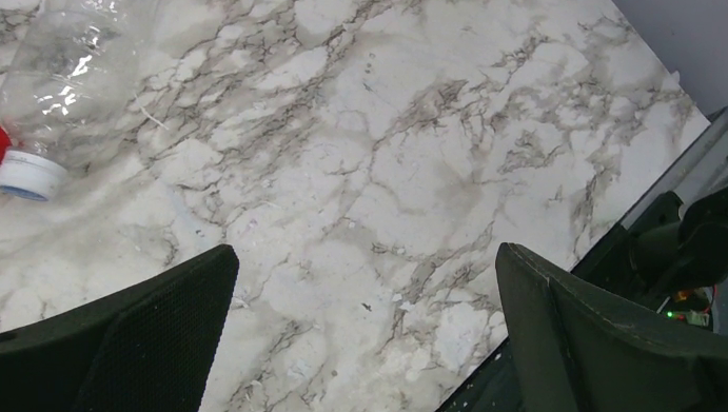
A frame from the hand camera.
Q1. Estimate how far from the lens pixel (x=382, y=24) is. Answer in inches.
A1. roughly 17.5 in

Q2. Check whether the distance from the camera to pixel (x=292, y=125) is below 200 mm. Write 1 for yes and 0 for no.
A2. 0

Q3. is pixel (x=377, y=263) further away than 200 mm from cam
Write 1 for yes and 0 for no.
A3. 1

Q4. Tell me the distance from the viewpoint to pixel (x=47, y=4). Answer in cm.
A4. roughly 34.8 cm

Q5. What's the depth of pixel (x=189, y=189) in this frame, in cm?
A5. roughly 33.9 cm

